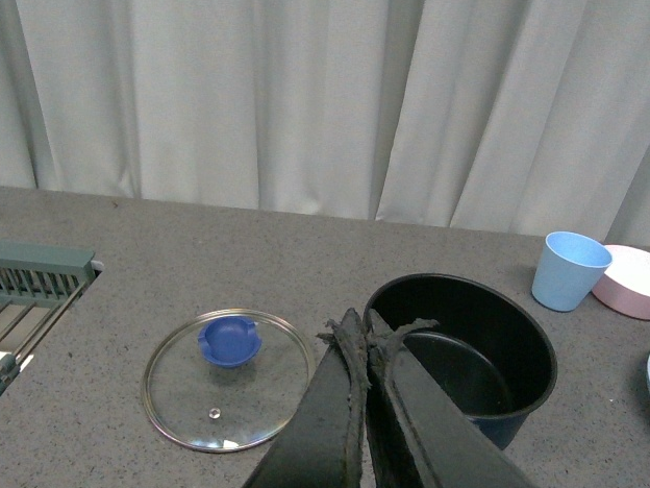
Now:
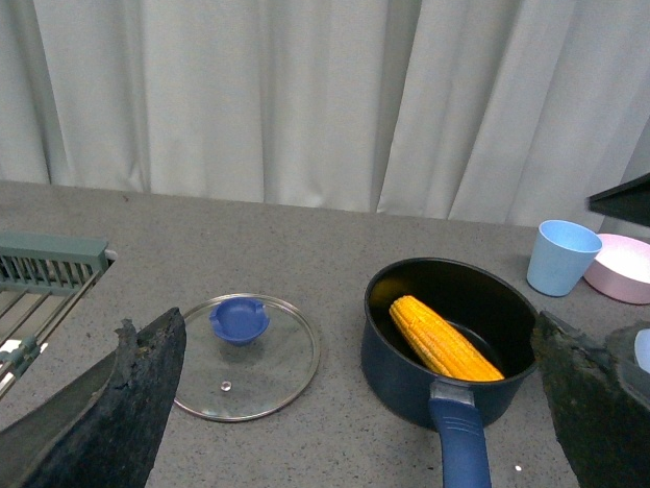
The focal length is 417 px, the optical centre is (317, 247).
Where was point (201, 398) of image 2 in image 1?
[188, 426]
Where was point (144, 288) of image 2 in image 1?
[131, 302]
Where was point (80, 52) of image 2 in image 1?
[66, 52]
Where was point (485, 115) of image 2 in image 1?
[490, 120]
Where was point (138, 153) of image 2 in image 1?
[127, 157]
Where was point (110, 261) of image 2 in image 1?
[97, 272]
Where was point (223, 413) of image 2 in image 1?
[211, 443]
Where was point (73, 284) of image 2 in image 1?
[58, 295]
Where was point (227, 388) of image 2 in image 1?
[216, 415]
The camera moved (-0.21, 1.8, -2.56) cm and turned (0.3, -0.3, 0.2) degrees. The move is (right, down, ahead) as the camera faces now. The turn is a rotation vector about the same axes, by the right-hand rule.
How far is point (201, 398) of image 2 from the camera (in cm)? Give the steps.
In image 1: (188, 426)
Lens distortion: small
Corrected for the turn = (188, 426) rotated by (-0.3, 0.3, -0.2) degrees = (191, 429)
Parallax in y = 429 − 398 = 31 px
Pixels from centre = 429 − 247 = 182 px
Depth = (focal length × move down − pixels from centre × move ahead) / parallax = (417 × 1.8 − 182 × (-2.56)) / 31 = (750.6 − (-465.92)) / 31 = 1216.52 / 31 = 39.2 cm
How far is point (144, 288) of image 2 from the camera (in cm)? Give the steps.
In image 1: (131, 302)
Lens distortion: small
Corrected for the turn = (131, 302) rotated by (-0.3, 0.3, -0.2) degrees = (134, 305)
Parallax in y = 305 − 288 = 17 px
Pixels from centre = 305 − 247 = 58 px
Depth = (focal length × move down − pixels from centre × move ahead) / parallax = (417 × 1.8 − 58 × (-2.56)) / 17 = (750.6 − (-148.48)) / 17 = 899.08 / 17 = 52.9 cm
